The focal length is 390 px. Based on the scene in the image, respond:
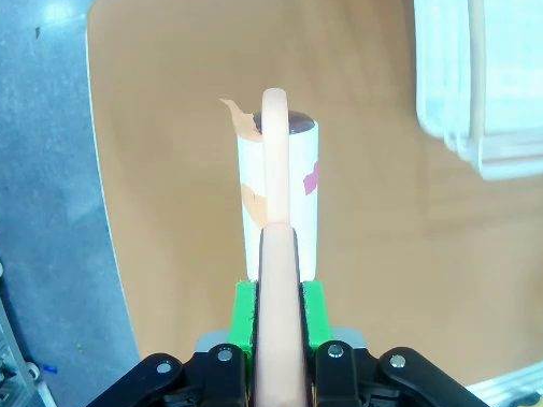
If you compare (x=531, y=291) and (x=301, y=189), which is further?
(x=531, y=291)

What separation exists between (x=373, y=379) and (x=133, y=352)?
57.56 inches

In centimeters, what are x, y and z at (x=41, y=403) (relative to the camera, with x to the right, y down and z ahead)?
(-102.8, 89.2, 136.3)

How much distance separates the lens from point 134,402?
0.280 ft

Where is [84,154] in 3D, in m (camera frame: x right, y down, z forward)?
(-0.616, -0.162, 1.177)

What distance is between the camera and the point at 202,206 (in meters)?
0.43

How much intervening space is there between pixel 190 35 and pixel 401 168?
0.921 ft

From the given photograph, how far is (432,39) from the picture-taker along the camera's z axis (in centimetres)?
39.8

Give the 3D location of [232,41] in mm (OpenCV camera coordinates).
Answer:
(-42, -175, 394)

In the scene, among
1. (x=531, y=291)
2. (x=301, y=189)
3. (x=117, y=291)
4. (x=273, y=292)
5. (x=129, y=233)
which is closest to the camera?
(x=273, y=292)

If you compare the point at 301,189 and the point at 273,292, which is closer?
the point at 273,292

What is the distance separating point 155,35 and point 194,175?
0.16 meters

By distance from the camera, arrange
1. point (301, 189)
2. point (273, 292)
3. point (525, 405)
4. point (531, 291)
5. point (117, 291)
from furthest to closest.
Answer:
point (117, 291) > point (525, 405) > point (531, 291) > point (301, 189) > point (273, 292)

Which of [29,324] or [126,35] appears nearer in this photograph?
[126,35]

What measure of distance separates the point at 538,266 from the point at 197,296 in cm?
48.7

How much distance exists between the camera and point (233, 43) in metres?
0.40

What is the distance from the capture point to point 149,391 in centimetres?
9.0

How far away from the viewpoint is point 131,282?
1.465ft

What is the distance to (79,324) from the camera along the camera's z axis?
51.68 inches

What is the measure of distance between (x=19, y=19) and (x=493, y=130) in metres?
1.42

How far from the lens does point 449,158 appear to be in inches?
17.15

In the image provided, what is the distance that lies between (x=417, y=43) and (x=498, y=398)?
709 millimetres

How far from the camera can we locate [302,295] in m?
0.14
